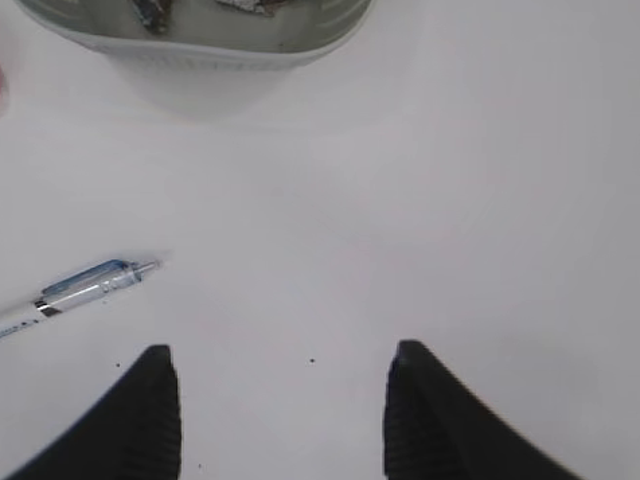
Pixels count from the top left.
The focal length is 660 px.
the point at (x=621, y=465) distance from viewpoint: 387 millimeters
distance camera to the point at (x=246, y=218): 350 millimeters
camera-to-point at (x=65, y=157) distance: 335 millimeters
the point at (x=526, y=90) distance from viewpoint: 365 millimeters
Euclidean distance the point at (x=180, y=123) to the point at (x=65, y=157): 62 millimeters
viewer distance to the point at (x=184, y=278): 348 millimeters
camera range to the point at (x=180, y=123): 342 millimeters
